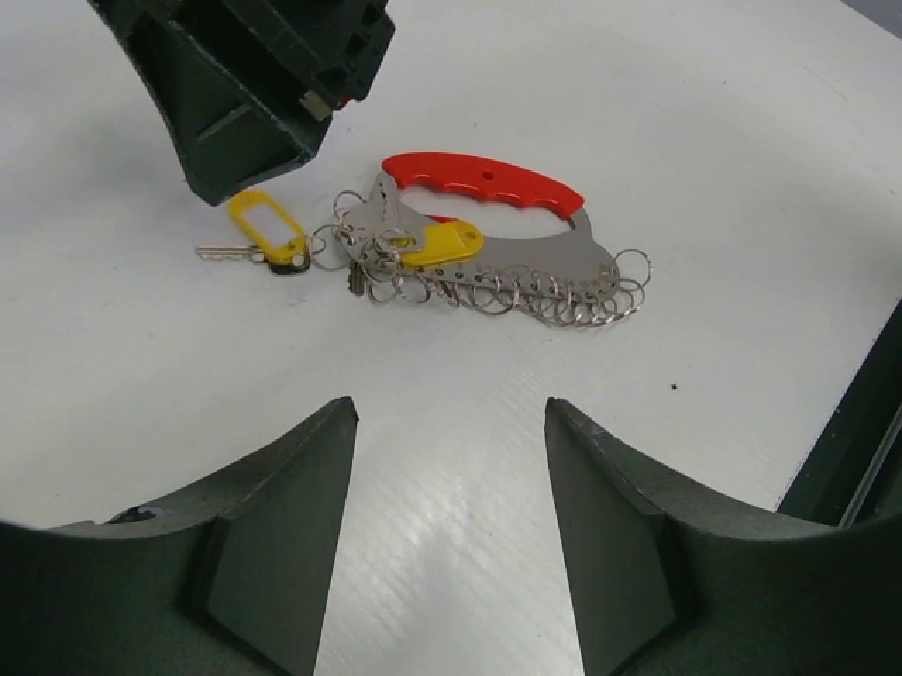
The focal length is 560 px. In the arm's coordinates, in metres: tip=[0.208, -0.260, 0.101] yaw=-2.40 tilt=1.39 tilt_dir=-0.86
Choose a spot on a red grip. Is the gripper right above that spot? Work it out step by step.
Red grip: at (484, 179)
Where the gripper would land: (412, 493)
Error right in the picture ≈ 0.034 m
Error up in the picture ≈ 0.176 m
Picture right, in the arm's axes = (cos(yaw), sin(yaw)) = (cos(-2.40), sin(-2.40)) = (-0.737, -0.675)
Picture up, in the arm's axes = (-sin(yaw), cos(yaw)) = (0.675, -0.737)
Move = error right × picture right + error up × picture up = 0.034 × (-0.737, -0.675) + 0.176 × (0.675, -0.737) = (0.094, -0.153) m
Goal = tip + move = (0.208, -0.260) + (0.094, -0.153) = (0.302, -0.413) m
Length of the move = √(0.094² + (-0.153)²) = 0.180 m
Lined up (within 0.02 m)? 0.180 ≥ 0.02, so no
